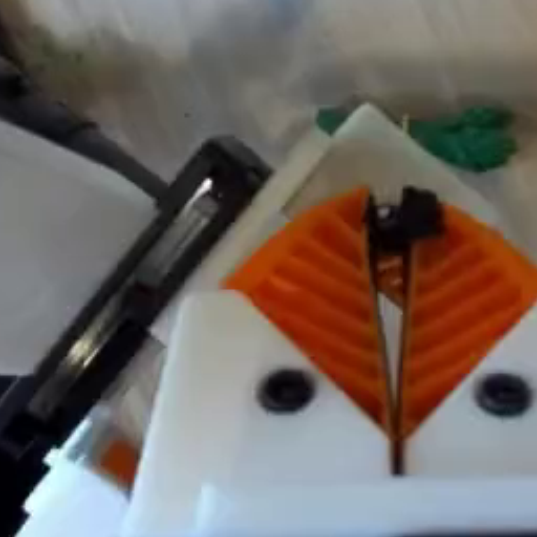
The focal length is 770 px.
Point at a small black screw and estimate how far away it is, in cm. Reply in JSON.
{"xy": [502, 389], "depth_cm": 13.9}
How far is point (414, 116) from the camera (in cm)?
39.4
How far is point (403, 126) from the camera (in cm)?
38.1
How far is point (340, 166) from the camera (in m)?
0.222
